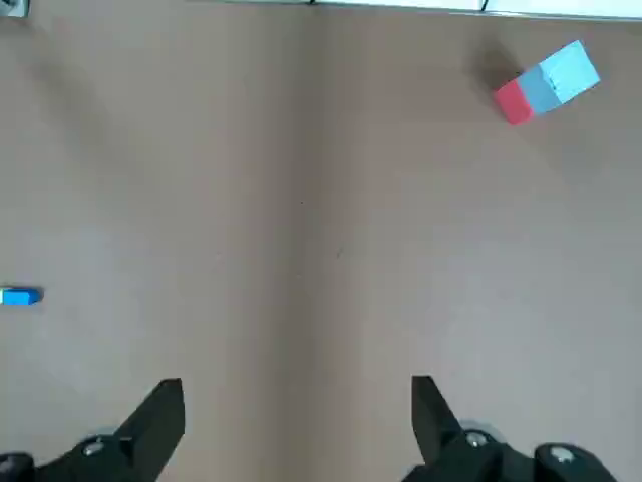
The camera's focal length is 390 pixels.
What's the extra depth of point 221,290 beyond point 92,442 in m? Along the optical axis, point 221,290 lies beyond point 92,442 by 0.524 metres.
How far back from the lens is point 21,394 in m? The picture puts point 21,394 at a depth of 0.627 metres.
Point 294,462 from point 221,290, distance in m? The distance of point 294,462 from point 221,290 is about 0.310 metres.
